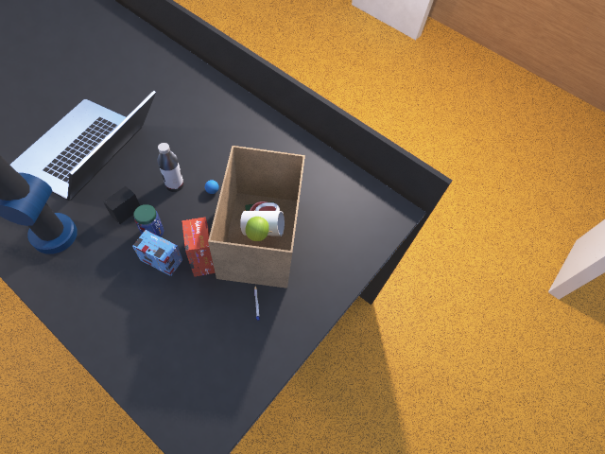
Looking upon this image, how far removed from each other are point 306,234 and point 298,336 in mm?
313

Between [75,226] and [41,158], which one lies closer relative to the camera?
[75,226]

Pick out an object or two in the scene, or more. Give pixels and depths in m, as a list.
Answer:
- mug (267,217): 1.117 m
- box (122,204): 1.192 m
- laptop (78,143): 1.361 m
- jar (148,219): 1.134 m

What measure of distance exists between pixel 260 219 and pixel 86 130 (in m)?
0.750

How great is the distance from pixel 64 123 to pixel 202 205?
0.567 meters

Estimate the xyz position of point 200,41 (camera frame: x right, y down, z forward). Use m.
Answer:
(-0.389, -0.711, 1.610)

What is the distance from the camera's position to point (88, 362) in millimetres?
1039

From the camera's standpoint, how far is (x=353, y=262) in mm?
1241

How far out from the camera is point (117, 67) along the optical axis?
1.570m

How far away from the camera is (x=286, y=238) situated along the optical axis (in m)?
1.259

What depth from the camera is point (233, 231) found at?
1257 millimetres

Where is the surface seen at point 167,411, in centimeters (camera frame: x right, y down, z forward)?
(-32.0, 43.9, 99.9)

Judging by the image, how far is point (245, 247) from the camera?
3.265 feet

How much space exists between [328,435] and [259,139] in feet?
4.229

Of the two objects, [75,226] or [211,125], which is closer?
[75,226]

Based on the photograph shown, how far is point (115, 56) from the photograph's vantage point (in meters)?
1.600

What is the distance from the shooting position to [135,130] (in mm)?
1389

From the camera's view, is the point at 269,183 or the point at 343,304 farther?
the point at 269,183
